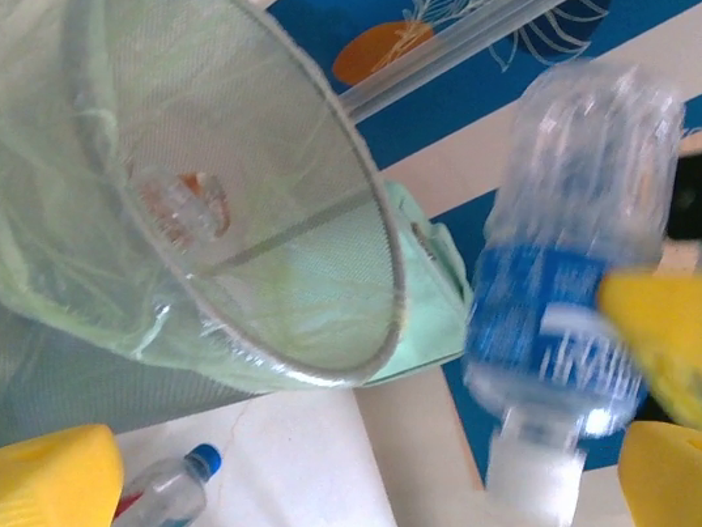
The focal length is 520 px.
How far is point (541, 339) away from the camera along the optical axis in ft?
0.54

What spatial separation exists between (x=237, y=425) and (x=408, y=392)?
1.071ft

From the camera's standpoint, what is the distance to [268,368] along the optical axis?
223 millimetres

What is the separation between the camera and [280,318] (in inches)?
16.47

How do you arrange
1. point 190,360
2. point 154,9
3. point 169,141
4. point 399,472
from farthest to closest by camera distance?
point 399,472, point 169,141, point 154,9, point 190,360

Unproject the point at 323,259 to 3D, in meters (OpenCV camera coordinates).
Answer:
(-0.023, -0.003, 0.428)

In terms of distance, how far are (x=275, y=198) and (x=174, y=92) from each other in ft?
0.38

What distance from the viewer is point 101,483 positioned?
0.294 ft

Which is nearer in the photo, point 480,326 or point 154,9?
point 480,326

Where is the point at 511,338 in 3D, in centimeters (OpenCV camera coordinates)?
(5.3, 2.5, 17.0)

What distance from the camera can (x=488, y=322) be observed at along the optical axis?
178 millimetres

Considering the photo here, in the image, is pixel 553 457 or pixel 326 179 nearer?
pixel 553 457

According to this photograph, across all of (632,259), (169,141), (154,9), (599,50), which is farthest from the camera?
(599,50)

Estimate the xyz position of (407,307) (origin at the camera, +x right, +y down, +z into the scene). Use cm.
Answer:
(3.9, 3.1, 35.5)

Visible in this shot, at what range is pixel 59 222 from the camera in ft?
0.65

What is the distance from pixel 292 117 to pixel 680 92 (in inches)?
21.52

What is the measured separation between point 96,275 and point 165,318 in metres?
0.03

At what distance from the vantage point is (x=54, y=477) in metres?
0.08

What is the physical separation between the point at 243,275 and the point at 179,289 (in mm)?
270

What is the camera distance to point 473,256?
781mm

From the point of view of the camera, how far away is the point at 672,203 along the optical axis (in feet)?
0.77

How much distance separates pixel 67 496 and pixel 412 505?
81.5 centimetres

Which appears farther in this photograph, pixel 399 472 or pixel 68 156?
pixel 399 472
